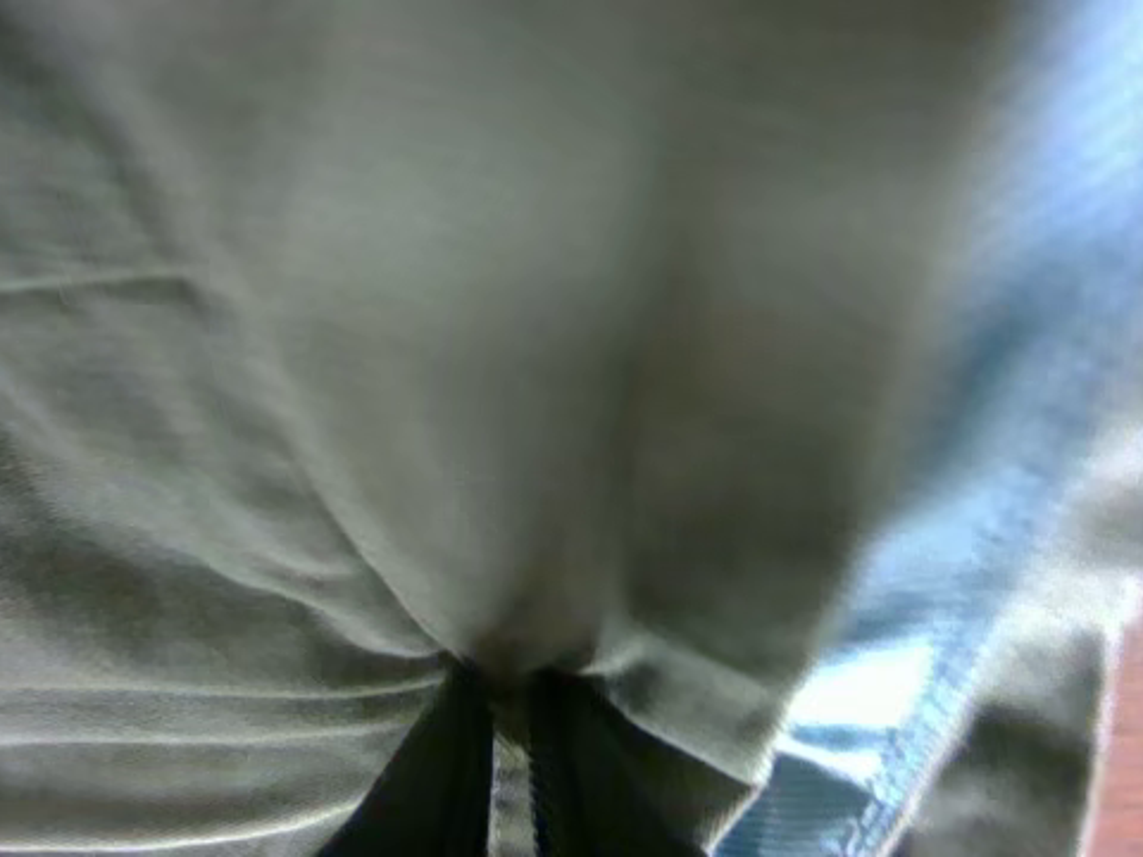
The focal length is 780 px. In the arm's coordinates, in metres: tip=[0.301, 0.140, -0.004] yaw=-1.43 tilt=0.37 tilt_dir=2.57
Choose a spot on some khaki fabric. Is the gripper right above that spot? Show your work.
Khaki fabric: at (351, 358)
Spot straight below the gripper: (524, 645)
Gap right in the image ≈ -0.022 m
Gap up in the image ≈ 0.038 m
Image right, in the arm's axes = (cos(yaw), sin(yaw)) = (cos(-1.43), sin(-1.43)) = (0.140, -0.990)
Image up, in the arm's axes = (-sin(yaw), cos(yaw)) = (0.990, 0.140)
Move = gap right × image right + gap up × image up = -0.022 × (0.140, -0.990) + 0.038 × (0.990, 0.140) = (0.035, 0.027) m
Goal = tip + move = (0.301, 0.140) + (0.035, 0.027) = (0.336, 0.167) m
Distance to move = √(0.035² + 0.027²) = 0.044 m
Lined up (within 0.02 m)? 0.044 ≥ 0.02, so no
